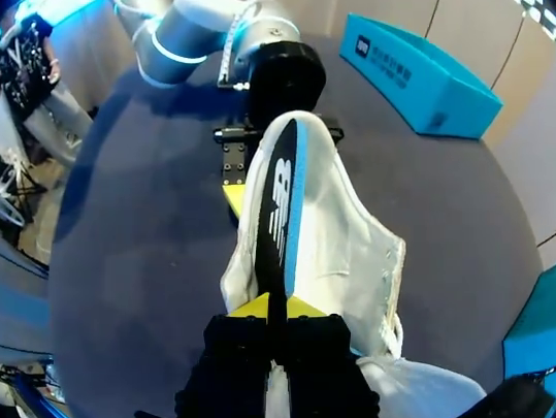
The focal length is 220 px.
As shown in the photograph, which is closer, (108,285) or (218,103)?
(108,285)

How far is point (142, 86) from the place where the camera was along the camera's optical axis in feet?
1.25

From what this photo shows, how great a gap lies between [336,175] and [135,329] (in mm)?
239

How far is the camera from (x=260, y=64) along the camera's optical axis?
5.84 inches

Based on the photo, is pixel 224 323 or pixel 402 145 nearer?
pixel 224 323

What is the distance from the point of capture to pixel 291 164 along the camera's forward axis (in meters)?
0.12

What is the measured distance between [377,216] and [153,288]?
0.26 m

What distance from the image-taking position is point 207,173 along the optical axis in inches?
10.13

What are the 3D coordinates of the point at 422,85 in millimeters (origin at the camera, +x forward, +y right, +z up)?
(277, 256, 223)

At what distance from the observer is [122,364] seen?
5.38 inches

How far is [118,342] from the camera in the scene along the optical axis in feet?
0.49

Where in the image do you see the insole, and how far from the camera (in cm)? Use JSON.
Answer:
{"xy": [280, 198], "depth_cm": 12.2}

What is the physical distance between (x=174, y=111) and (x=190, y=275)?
11.11 inches

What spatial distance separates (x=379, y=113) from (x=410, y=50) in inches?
6.03

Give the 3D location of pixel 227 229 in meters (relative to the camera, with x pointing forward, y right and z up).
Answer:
(0.223, -0.053, -0.021)

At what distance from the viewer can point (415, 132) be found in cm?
33.6

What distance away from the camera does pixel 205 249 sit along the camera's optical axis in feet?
0.69

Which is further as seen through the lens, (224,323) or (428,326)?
(428,326)
